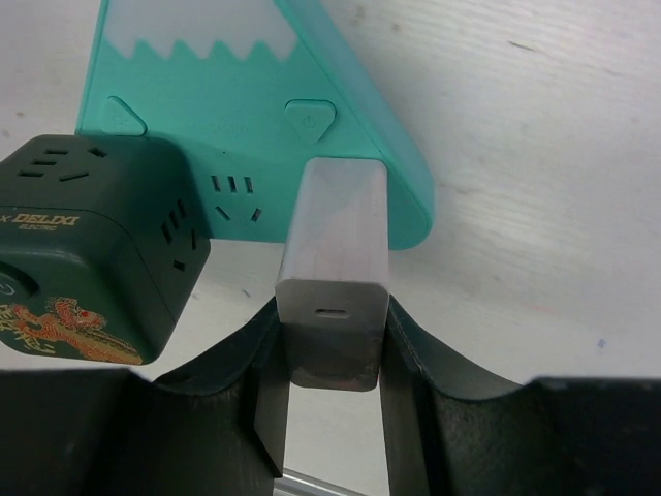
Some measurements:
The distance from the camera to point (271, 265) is 207 mm.
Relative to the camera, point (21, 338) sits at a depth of 121 mm.
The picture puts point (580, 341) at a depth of 196 mm.
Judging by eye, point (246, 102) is 123 mm from the camera.
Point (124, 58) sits 118 mm from the camera.
